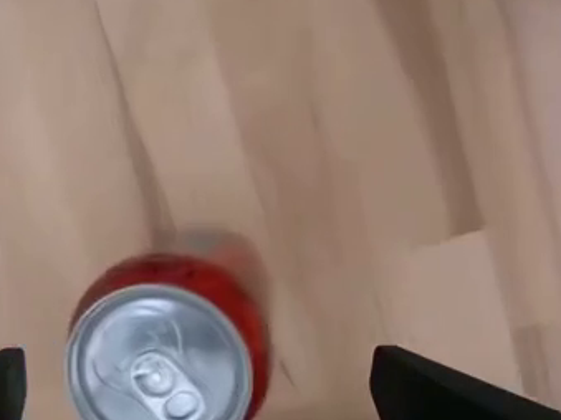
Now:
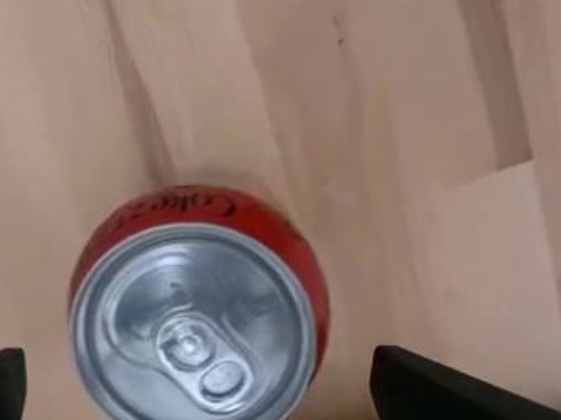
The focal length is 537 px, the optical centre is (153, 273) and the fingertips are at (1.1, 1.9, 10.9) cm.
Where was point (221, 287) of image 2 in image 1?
[181, 335]
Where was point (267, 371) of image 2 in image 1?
[215, 400]
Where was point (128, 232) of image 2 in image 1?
[112, 288]
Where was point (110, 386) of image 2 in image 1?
[96, 408]
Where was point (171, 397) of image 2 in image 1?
[142, 419]
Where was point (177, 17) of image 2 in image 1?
[179, 96]
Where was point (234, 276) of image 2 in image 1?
[190, 327]
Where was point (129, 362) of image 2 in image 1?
[111, 390]
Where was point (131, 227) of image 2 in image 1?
[115, 283]
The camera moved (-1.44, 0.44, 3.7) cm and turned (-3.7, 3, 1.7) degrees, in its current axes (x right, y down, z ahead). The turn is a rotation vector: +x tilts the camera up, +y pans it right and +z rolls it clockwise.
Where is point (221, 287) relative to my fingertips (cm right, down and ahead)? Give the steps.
Match in image 1: (181, 335)
Lens distortion: small
Corrected for the turn = (181, 335) rotated by (3.7, -3, -1.7) degrees = (154, 300)
Parallax in x = 154 - 221 = -67 px
Pixels from centre = 154 - 153 = 1 px
Depth = (focal length × move right - pixels from centre × move ahead) / parallax = (537 × (-1.44) - 1 × 3.7) / (-67) = (-773.28 - 3.7) / (-67) = -776.98 / (-67) = 11.6 cm
Right of the camera = (x - centre x) × depth / focal length = (221 - 153) × 11.6 / 537 = 1.5 cm
Down from the camera = (y - centre y) × depth / focal length = (287 - 273) × 11.6 / 537 = 0.3 cm
Offset = (right, down, depth) - fingertips = (1.5, 0.3, 11.6) - (1.1, 1.9, 10.9) = (0.4, -1.6, 0.7) cm
Between the fingers? maybe
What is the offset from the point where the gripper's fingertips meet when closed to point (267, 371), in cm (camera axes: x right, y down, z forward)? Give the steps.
Match in image 1: (215, 400)
Lens distortion: small
Corrected for the turn = (215, 400) rotated by (3.7, -3, -1.7) degrees = (189, 362)
Parallax in x = 189 - 267 = -78 px
Pixels from centre = 189 - 153 = 36 px
Depth = (focal length × move right - pixels from centre × move ahead) / parallax = (537 × (-1.44) - 36 × 3.7) / (-78) = (-773.28 - 133.2) / (-78) = -906.48 / (-78) = 11.6 cm
Right of the camera = (x - centre x) × depth / focal length = (267 - 153) × 11.6 / 537 = 2.5 cm
Down from the camera = (y - centre y) × depth / focal length = (371 - 273) × 11.6 / 537 = 2.1 cm
Offset = (right, down, depth) - fingertips = (2.5, 2.1, 11.6) - (1.1, 1.9, 10.9) = (1.4, 0.2, 0.7) cm
Between the fingers? maybe
